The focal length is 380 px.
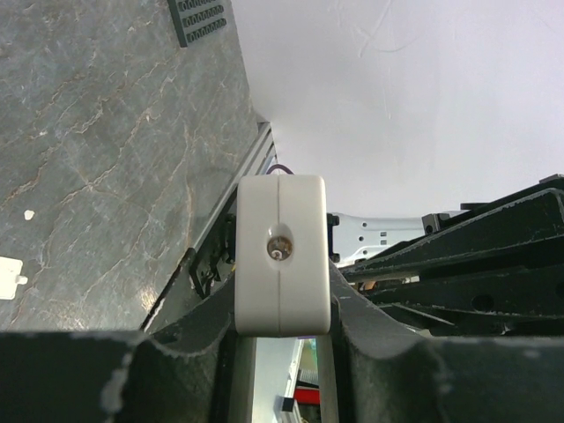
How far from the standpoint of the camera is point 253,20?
0.640 metres

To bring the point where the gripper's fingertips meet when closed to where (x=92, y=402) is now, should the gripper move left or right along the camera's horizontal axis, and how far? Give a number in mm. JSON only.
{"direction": "left", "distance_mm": 21}

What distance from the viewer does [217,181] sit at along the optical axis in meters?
0.522

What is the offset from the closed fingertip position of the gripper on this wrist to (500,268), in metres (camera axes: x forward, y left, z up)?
(0.027, -0.101, -0.007)

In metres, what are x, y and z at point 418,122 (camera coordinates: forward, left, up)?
(0.693, -0.252, 0.164)

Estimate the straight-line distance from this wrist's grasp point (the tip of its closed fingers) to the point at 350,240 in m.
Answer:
0.335

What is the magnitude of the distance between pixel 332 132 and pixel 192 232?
39.5 cm

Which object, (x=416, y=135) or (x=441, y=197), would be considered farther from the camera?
(x=441, y=197)

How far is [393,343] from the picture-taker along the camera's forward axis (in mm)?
66

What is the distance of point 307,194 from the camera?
0.081 metres

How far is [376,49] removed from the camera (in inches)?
24.85

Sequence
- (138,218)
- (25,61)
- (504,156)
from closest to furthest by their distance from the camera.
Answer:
(25,61) < (138,218) < (504,156)

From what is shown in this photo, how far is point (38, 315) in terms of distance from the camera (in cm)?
25.0

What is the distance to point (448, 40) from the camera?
60.3 centimetres

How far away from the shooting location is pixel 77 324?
28.1cm

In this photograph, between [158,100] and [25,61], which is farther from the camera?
[158,100]

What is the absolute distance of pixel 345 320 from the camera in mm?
82

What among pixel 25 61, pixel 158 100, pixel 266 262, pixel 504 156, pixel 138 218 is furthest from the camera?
pixel 504 156

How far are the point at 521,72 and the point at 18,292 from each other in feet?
2.381

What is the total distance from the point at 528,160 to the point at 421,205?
21.3cm

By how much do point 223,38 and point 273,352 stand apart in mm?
573

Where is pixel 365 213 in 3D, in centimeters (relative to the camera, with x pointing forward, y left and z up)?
(84.2, -18.6, -0.5)

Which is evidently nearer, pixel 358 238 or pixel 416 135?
pixel 358 238

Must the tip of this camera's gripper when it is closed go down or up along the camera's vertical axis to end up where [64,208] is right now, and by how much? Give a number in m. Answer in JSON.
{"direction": "up", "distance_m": 0.022}

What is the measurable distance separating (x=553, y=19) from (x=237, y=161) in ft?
1.725

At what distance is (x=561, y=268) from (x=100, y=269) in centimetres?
30.2

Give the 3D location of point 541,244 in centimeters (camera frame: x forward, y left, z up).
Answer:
(16.3, -11.5, -1.5)
